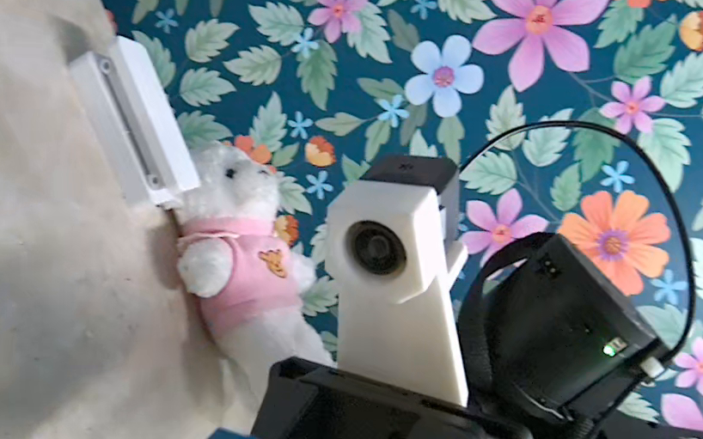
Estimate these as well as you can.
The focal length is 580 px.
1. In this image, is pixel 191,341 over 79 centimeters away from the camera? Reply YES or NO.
NO
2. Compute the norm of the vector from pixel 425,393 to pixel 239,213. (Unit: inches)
16.6 inches
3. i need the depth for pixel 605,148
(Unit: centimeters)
72.8 centimeters
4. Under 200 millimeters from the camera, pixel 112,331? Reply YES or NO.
NO
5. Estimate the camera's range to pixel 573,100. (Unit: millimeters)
727 millimeters
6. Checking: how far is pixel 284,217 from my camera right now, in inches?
30.2 inches
